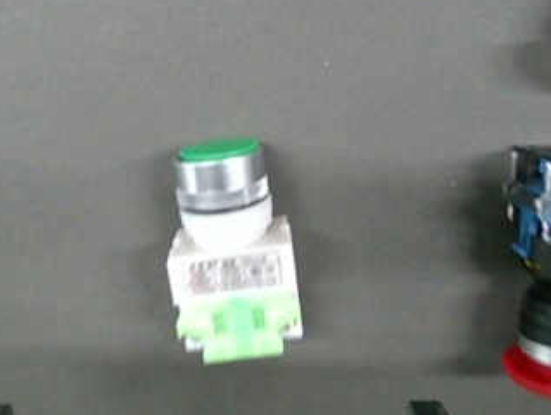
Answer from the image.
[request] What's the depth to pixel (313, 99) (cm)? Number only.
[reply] 20.8
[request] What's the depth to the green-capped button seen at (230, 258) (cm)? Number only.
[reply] 19.3
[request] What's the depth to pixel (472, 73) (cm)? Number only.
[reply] 20.8
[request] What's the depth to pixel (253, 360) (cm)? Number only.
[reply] 23.3
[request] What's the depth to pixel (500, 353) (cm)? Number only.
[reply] 23.5
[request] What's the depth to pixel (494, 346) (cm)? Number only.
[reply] 23.4
